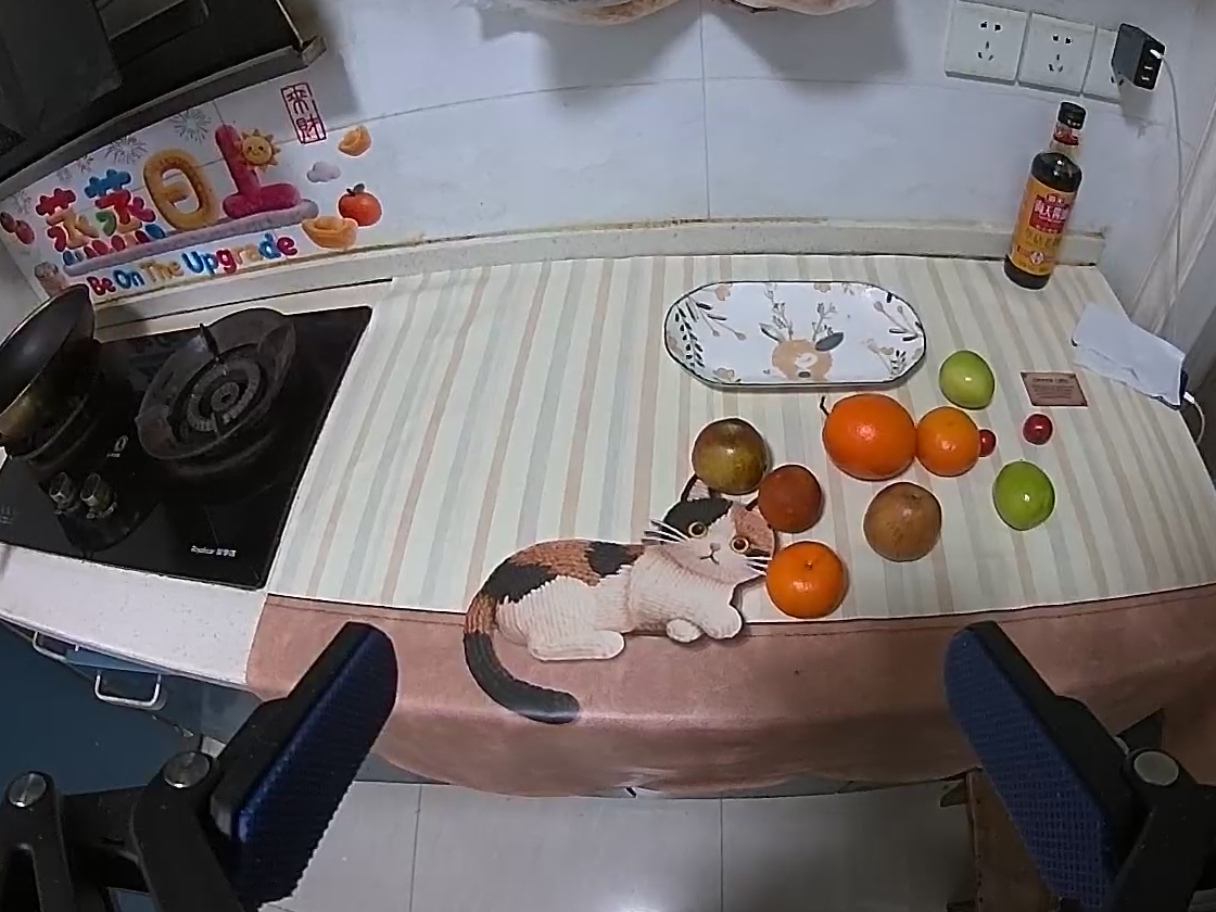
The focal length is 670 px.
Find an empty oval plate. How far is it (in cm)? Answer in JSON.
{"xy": [796, 347], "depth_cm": 68.0}
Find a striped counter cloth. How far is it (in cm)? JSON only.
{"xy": [503, 433], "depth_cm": 64.2}
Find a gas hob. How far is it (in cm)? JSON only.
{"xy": [197, 433], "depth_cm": 64.3}
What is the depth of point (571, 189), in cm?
73.8
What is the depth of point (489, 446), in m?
0.63
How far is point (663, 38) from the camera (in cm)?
58.7
